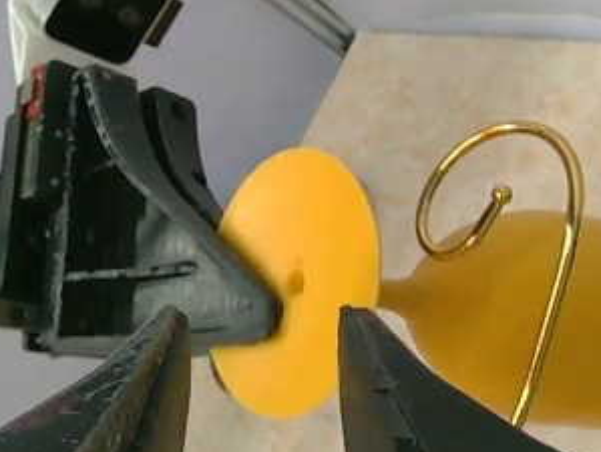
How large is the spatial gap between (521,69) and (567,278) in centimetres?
49.6

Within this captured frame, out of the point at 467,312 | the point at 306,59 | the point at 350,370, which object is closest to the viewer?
the point at 350,370

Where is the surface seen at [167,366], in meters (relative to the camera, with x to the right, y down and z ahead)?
(-0.020, 0.021, 0.117)

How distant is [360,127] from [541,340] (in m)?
0.62

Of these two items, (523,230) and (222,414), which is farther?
(222,414)

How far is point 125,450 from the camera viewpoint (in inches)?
3.44

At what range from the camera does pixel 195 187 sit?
0.27m

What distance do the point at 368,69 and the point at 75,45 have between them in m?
0.63

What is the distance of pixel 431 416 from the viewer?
0.300ft

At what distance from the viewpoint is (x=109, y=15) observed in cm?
29.8

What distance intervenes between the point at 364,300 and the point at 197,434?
0.70 m

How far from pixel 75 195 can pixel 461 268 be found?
13.0 cm

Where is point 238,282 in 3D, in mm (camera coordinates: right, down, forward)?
(-18, 16, 228)

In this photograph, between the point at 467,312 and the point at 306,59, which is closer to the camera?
the point at 467,312

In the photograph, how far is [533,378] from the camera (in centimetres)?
25.4

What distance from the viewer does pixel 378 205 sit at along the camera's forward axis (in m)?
0.79

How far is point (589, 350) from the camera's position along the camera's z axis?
26.5 cm

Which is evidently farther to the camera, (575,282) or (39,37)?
(39,37)

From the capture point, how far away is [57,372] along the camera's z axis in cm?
91.6

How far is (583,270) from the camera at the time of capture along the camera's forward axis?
0.27 meters

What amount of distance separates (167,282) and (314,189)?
61mm

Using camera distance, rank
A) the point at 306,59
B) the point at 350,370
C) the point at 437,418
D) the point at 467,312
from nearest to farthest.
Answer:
the point at 437,418 → the point at 350,370 → the point at 467,312 → the point at 306,59

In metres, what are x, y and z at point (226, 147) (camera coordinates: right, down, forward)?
(-0.091, -0.096, 0.960)
